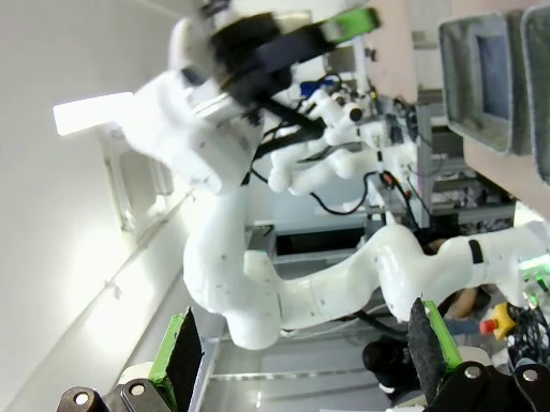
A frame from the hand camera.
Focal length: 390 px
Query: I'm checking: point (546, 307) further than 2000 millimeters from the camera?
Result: No
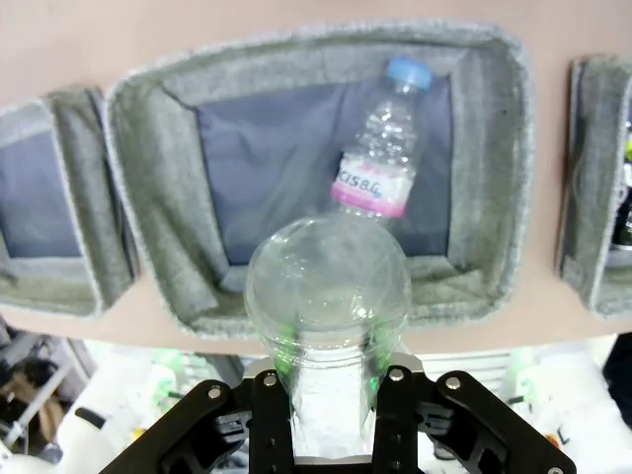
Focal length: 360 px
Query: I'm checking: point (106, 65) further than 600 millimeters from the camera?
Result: No
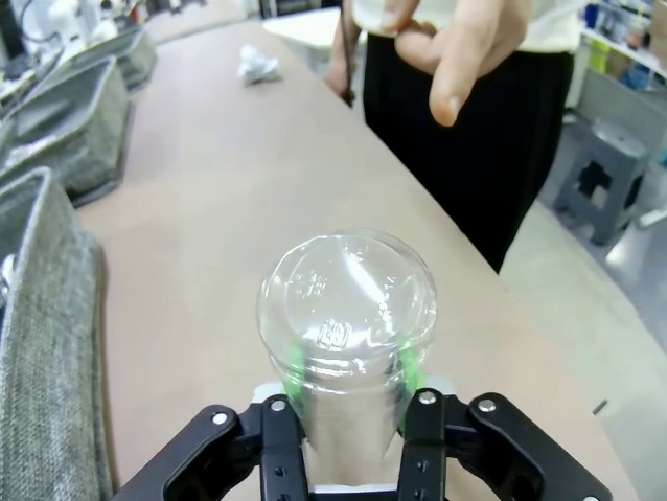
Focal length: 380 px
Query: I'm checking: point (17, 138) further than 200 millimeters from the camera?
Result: Yes
